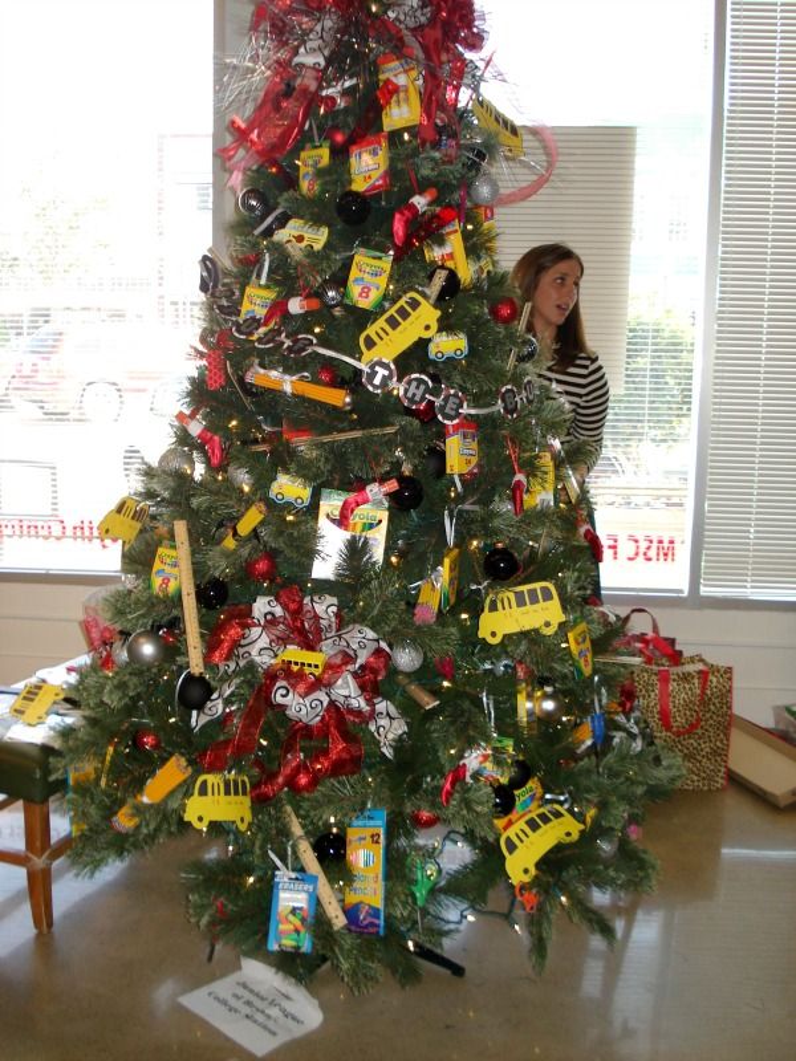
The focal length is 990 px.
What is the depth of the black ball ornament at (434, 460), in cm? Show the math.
Opposite edges: (434, 445), (434, 478)
Physical span: about 6.2 cm
Apparent span = 478 - 445 = 33 px
Distance = focal length * physical span / apparent span = 990 * 6.2 / 33 = 186.0 cm
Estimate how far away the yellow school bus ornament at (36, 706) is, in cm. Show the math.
Opposite edges: (54, 684), (22, 723)
Physical span: about 10.0 cm
Apparent span = sqrt((54 - 22)^2 + (723 - 684)^2) = 50 px
Distance = focal length * physical span / apparent span = 990 * 10.0 / 50 = 198.0 cm
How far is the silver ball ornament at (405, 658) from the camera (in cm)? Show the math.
Opposite edges: (407, 642), (408, 674)
Physical span: about 5.7 cm
Apparent span = sqrt((408 - 407)^2 + (674 - 642)^2) = 32 px
Distance = focal length * physical span / apparent span = 990 * 5.7 / 32 = 176.3 cm
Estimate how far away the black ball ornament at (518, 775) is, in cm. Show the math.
Opposite edges: (517, 759), (517, 790)
Physical span: about 5.7 cm
Apparent span = 790 - 759 = 31 px
Distance = focal length * physical span / apparent span = 990 * 5.7 / 31 = 182.0 cm
